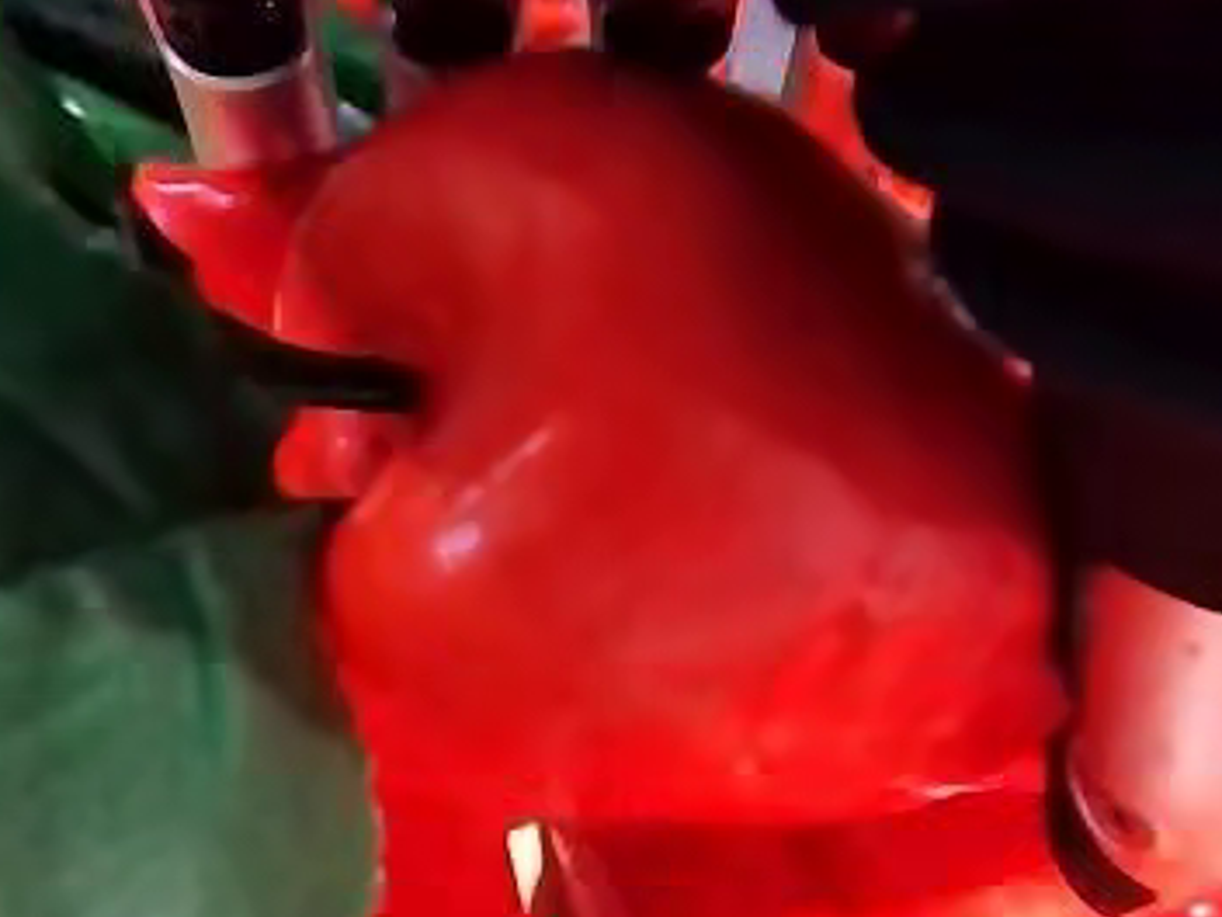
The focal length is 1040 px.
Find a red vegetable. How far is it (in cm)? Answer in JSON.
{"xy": [692, 547], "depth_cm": 7.4}
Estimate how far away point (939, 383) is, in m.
0.073
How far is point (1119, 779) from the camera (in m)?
0.081
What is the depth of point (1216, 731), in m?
0.075
